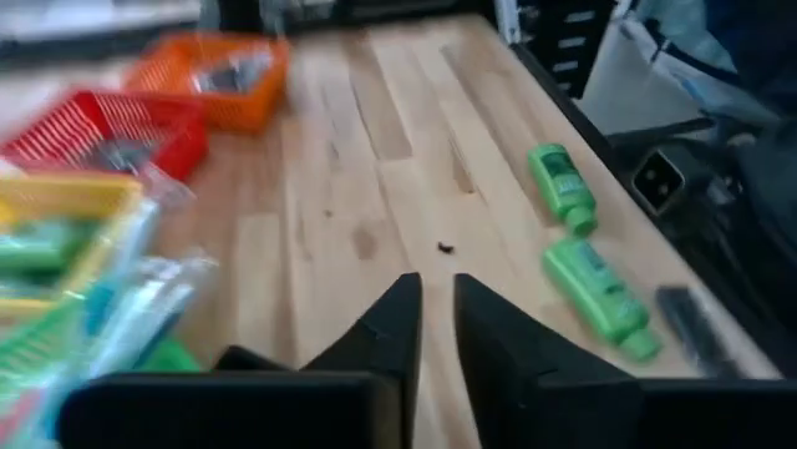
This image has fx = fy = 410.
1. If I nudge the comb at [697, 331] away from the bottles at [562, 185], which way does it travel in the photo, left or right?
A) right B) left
A
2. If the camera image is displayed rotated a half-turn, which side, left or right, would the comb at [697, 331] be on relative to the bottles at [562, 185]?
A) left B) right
A
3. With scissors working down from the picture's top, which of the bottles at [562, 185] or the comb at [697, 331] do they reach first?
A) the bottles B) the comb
A
